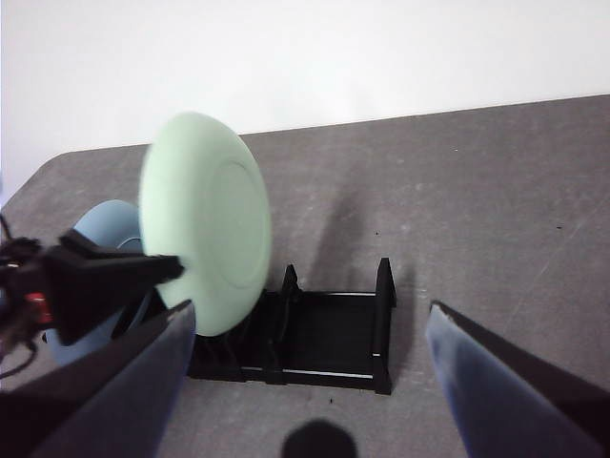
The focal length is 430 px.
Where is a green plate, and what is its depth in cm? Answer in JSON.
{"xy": [205, 223], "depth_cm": 35.4}
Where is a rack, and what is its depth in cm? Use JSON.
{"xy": [335, 343], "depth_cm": 49.4}
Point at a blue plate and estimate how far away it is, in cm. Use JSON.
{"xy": [106, 227], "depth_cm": 45.6}
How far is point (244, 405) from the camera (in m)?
0.473
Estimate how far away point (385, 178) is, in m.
0.682
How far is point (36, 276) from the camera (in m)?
0.300
